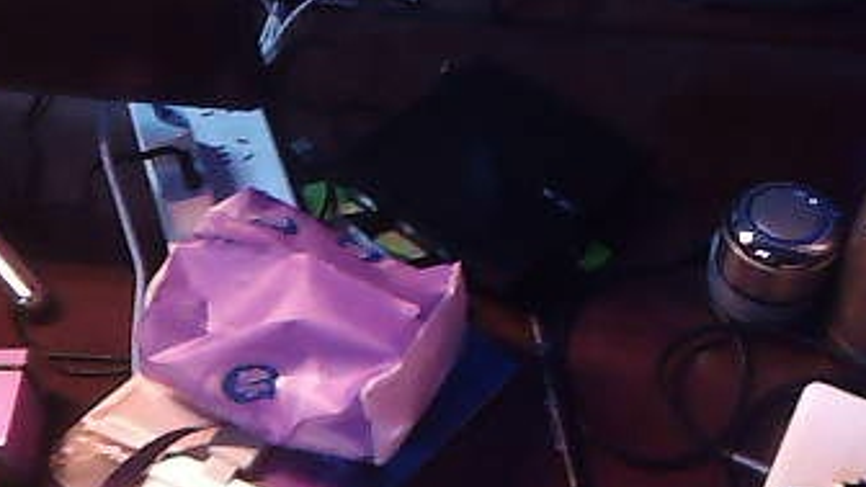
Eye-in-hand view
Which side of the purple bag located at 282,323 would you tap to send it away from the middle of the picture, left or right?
right
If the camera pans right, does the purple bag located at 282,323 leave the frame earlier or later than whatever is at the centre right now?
earlier
